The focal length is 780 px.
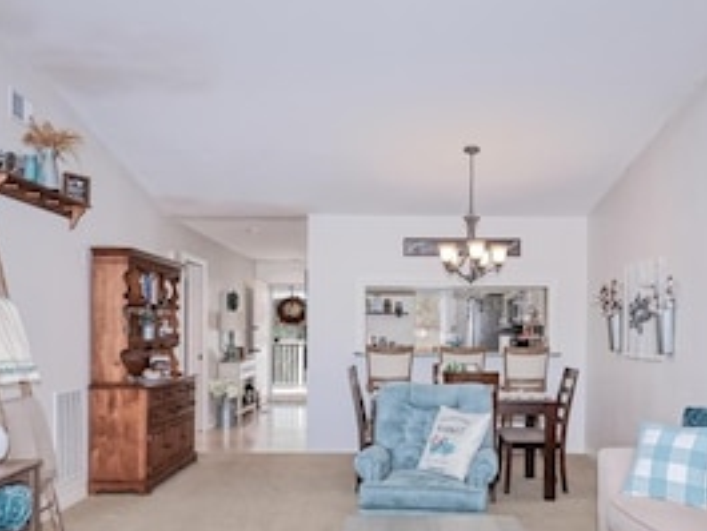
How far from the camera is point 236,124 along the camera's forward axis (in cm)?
626

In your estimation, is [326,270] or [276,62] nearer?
[276,62]

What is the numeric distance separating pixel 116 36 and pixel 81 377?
2497 millimetres

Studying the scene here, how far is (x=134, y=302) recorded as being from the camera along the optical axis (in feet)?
21.3

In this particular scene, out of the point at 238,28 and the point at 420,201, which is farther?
the point at 420,201

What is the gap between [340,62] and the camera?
17.3ft

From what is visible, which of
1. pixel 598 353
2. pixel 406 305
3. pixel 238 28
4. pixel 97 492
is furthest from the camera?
pixel 406 305

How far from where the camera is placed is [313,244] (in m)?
8.31

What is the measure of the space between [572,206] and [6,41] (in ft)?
17.3

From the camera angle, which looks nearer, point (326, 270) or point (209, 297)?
point (326, 270)

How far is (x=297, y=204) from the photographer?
318 inches

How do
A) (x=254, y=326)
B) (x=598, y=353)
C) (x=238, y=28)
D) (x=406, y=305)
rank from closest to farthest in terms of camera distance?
(x=238, y=28)
(x=598, y=353)
(x=406, y=305)
(x=254, y=326)

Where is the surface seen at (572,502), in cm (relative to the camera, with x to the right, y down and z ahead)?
(160, 173, 543)

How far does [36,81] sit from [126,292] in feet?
5.43

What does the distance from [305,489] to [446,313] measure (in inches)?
142

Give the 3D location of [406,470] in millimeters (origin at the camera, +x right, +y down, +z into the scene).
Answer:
(315, 1204, 4452)

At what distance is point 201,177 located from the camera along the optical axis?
733 centimetres

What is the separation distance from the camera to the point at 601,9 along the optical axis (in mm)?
4519

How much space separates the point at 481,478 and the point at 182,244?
5786 mm

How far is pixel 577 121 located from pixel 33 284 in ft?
13.1

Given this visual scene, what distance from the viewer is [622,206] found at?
7.00 m

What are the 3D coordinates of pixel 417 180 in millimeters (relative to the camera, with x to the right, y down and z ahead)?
(600, -743, 7277)

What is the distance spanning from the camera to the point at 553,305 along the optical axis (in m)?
8.29
